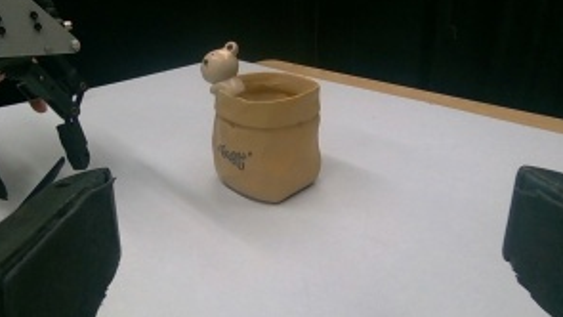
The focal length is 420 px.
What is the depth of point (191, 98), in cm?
54.7
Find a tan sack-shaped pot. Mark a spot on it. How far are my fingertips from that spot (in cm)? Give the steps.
Where the fingertips would meet: pixel (305, 178), depth ≈ 11.2 cm
Tan sack-shaped pot: pixel (266, 142), depth ≈ 28.0 cm
Ahead = object depth − fingertip depth = 28.0 − 11.2 = 16.8 cm
Right of the fingertips ≈ -1.3 cm
Down from the fingertips ≈ -1.5 cm
Straight-line distance = √(ahead² + right² + down²) = √(16.8² + (-1.3)² + (-1.5)²) = 16.9 cm
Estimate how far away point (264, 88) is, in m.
0.33
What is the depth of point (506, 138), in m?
0.38
